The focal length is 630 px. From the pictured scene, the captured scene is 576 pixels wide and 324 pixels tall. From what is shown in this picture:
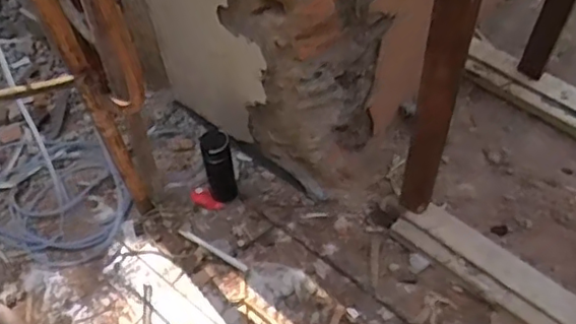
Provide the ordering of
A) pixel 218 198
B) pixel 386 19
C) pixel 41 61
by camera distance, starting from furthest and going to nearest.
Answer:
pixel 41 61 > pixel 218 198 > pixel 386 19

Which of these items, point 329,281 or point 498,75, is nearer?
point 329,281

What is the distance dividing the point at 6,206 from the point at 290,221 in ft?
2.383

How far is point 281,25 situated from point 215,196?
0.571 metres

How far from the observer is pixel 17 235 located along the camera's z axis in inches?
60.96

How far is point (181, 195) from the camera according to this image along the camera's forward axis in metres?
1.620

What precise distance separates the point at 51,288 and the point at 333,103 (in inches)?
31.43

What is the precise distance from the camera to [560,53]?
182.7 cm

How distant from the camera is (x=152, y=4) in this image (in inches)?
55.34

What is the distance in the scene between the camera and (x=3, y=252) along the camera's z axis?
155.3 centimetres

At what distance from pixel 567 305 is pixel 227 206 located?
31.85 inches

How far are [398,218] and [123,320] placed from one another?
0.687 m

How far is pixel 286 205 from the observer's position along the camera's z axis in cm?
158.1

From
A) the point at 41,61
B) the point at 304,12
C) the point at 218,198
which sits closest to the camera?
the point at 304,12

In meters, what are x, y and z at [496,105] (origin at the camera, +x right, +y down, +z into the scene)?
(0.567, -0.155, 1.728)

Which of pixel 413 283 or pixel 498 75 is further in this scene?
pixel 498 75

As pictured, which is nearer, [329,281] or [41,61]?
[329,281]

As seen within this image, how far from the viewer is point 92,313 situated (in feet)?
4.806

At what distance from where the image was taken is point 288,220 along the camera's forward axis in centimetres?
156.2

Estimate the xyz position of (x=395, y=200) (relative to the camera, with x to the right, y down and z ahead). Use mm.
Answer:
(266, 95, 1568)

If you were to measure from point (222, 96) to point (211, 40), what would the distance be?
0.188 m

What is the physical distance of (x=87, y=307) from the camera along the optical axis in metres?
1.474

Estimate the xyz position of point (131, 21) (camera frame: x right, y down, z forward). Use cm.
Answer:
(-39.1, -35.0, 157.4)
